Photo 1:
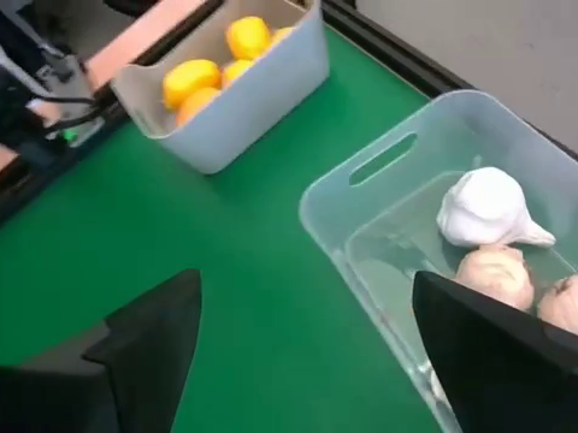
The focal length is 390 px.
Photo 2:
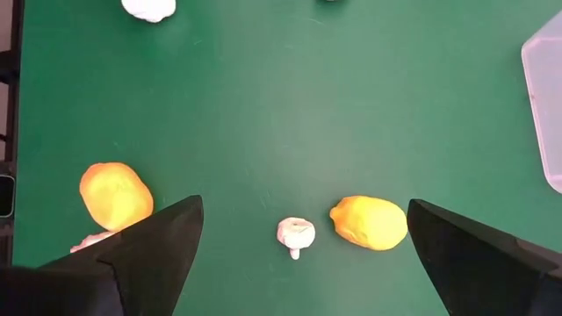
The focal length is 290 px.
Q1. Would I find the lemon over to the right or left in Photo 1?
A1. Left.

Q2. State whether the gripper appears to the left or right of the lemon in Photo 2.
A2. Left.

